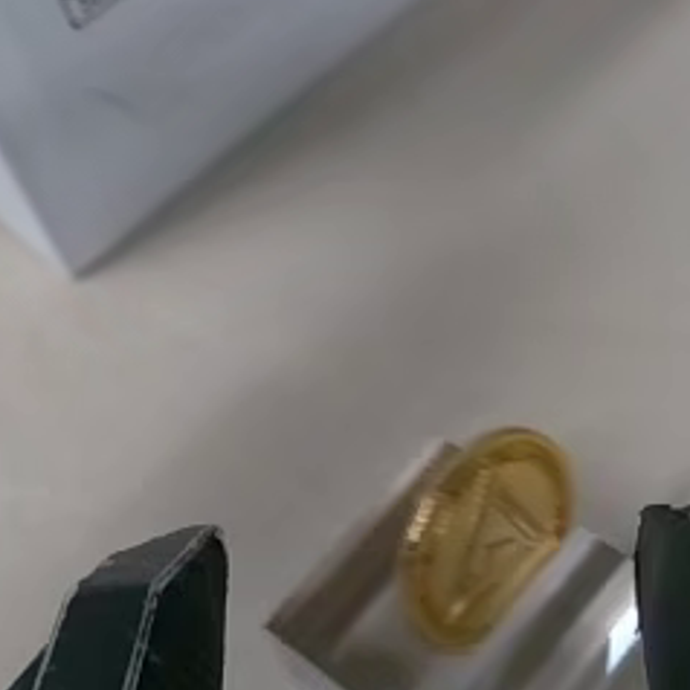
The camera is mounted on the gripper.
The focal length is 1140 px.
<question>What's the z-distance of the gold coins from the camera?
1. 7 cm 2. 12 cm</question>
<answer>2. 12 cm</answer>
